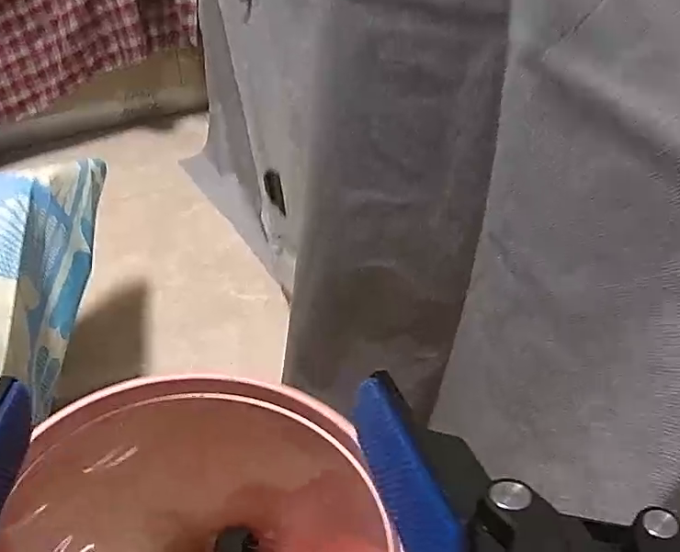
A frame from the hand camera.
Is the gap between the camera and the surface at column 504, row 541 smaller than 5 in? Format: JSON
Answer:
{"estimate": true}
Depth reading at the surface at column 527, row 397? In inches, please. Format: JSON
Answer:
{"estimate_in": 10.5}
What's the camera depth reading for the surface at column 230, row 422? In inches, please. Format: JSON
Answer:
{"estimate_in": 14.6}
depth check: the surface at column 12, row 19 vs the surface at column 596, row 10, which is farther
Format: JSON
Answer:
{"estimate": "surface at column 12, row 19"}
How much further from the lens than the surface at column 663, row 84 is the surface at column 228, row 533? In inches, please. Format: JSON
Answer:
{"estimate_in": 11.5}
